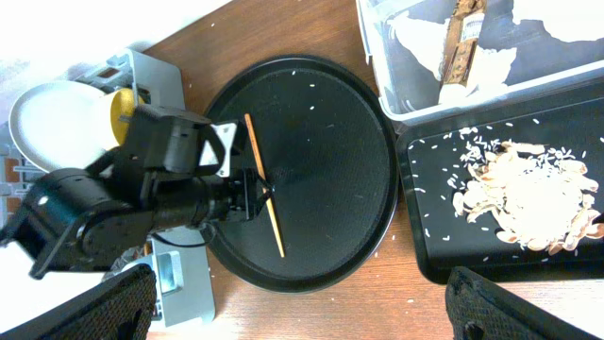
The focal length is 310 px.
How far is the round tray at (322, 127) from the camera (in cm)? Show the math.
True size ≈ 34.9 cm
Edges: (300, 56), (305, 290)
Size in pixels = √((305 - 300)² + (290 - 56)²) = 234 px
Depth = focal length × true size / size in pixels = 310 × 34.9 / 234 = 46.2 cm
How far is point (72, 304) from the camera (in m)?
0.067
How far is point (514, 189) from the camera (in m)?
0.348
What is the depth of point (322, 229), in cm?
45.1
